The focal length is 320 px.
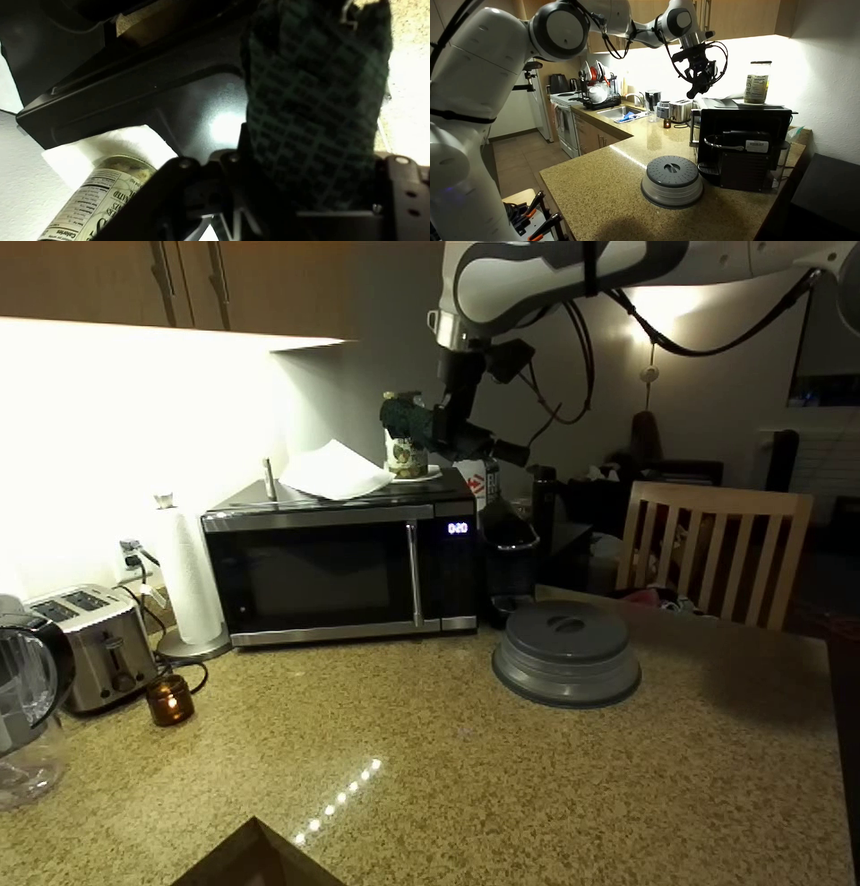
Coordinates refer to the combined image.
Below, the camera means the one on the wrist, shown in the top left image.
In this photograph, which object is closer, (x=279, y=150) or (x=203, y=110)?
(x=279, y=150)

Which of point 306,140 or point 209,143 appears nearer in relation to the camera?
point 306,140

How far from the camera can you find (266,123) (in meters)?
0.11

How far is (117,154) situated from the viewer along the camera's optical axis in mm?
349

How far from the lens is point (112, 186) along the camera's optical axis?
1.014ft

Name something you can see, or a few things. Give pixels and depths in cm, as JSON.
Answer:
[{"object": "umbrella", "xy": [317, 95], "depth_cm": 10.1}]

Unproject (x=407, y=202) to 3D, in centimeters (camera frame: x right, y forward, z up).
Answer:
(5.5, 9.1, -2.4)

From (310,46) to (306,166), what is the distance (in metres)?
0.04

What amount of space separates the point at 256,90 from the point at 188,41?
0.530 feet

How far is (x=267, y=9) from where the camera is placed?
0.11m

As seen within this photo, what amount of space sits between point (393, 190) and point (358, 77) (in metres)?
0.04

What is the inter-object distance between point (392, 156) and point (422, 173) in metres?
0.01

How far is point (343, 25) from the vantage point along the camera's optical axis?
0.10 meters

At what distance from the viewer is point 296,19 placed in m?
0.10

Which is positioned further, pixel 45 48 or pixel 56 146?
pixel 45 48

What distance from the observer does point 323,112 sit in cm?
10.3

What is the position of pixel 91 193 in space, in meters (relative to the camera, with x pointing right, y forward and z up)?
(-0.112, 0.301, -0.066)

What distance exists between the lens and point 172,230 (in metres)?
0.10
